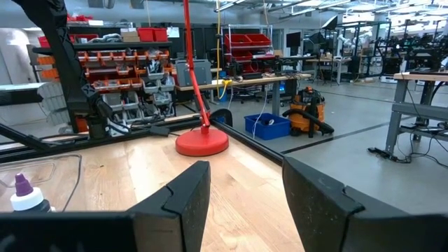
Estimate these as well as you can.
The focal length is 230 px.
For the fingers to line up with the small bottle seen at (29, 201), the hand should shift 24.0 centimeters left.
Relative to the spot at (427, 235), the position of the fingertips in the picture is higher.
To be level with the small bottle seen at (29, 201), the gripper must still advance 11.6 centimeters.
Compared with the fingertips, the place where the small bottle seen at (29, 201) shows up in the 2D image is lower.
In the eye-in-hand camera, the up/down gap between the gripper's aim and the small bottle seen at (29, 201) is 11.6 centimeters down.
